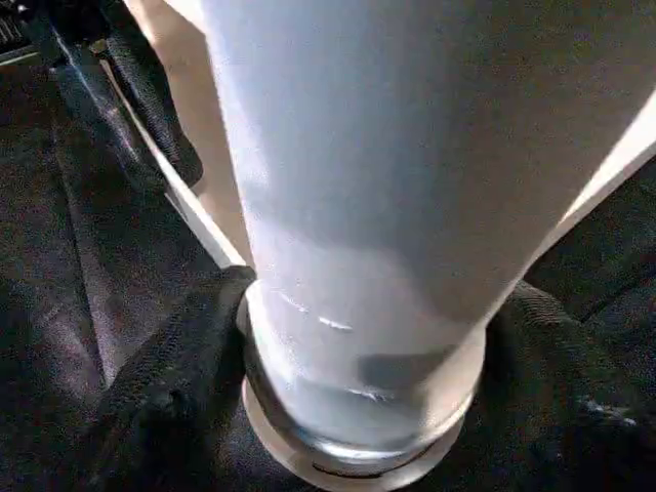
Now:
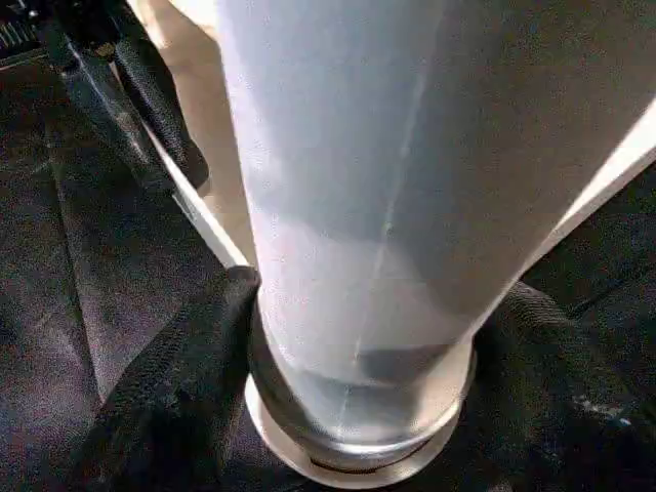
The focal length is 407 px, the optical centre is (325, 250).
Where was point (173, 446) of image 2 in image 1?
on the gripper
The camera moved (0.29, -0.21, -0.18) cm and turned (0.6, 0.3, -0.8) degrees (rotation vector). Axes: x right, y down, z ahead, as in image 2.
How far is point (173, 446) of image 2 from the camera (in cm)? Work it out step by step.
Same point in image 1: it moves with the camera, so can't triangulate
Depth by eye ~ 6.2 cm
